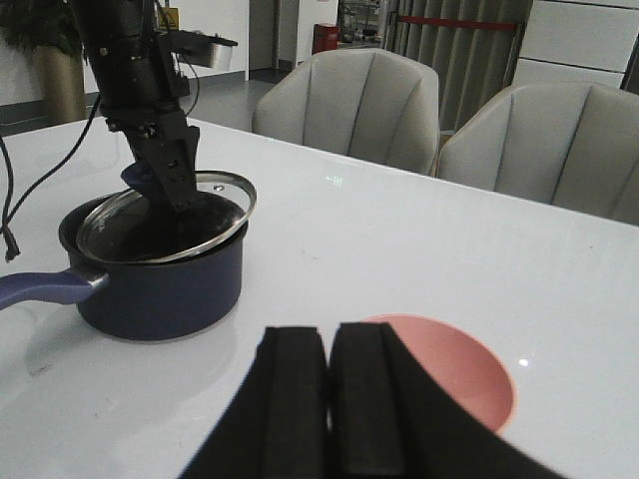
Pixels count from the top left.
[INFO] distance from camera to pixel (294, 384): 8.7 centimeters.
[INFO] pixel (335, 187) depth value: 83.5 centimeters.
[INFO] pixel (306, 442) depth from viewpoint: 7.4 centimeters.
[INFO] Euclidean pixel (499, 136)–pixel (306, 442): 111.7 centimeters.
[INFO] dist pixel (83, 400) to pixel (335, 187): 53.8 centimeters.
